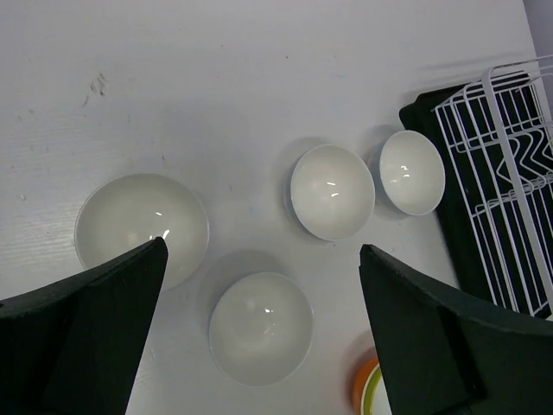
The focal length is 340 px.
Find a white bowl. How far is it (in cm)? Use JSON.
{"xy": [262, 319], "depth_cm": 40.2}
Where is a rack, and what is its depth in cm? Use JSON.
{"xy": [496, 124], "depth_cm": 41.5}
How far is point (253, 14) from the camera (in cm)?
45.7
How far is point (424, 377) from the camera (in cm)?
8.5
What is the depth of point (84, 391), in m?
0.09
